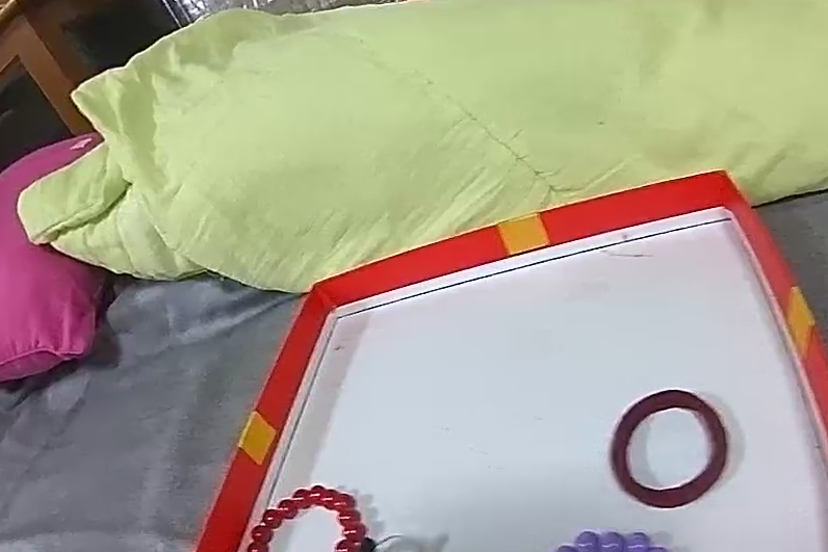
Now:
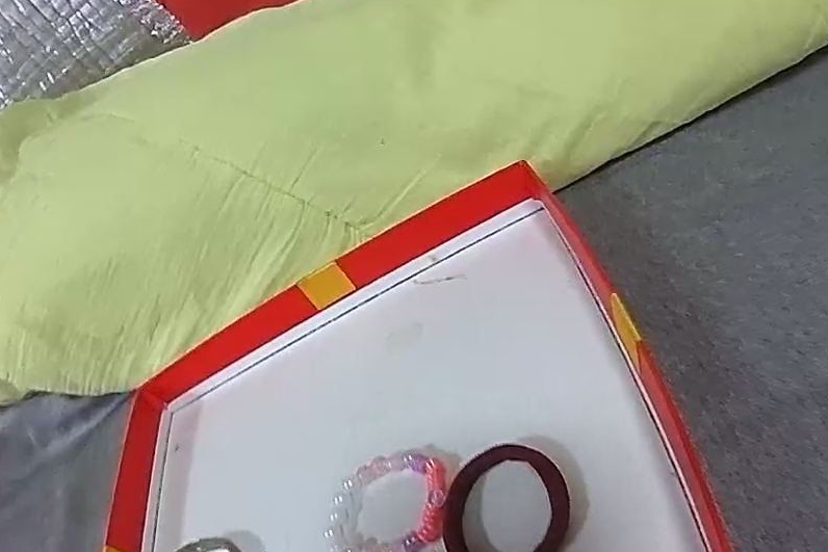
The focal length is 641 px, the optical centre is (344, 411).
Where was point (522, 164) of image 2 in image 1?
[723, 174]
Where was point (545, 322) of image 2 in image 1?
[721, 307]
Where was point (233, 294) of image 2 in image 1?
[428, 222]
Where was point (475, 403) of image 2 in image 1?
[650, 358]
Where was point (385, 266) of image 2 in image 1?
[582, 230]
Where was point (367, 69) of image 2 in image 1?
[601, 55]
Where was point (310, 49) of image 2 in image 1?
[551, 25]
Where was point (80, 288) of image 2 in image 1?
[280, 180]
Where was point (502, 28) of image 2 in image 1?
[726, 53]
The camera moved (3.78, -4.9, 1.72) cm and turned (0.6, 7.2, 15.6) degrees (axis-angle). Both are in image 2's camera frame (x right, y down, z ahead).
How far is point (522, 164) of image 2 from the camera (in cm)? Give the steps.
Match in image 1: (723, 174)
Lens distortion: too large to triangulate
Depth ≈ 28.8 cm
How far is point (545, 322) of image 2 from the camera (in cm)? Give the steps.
Match in image 1: (721, 307)
Lens distortion: too large to triangulate
Depth ≈ 26.0 cm
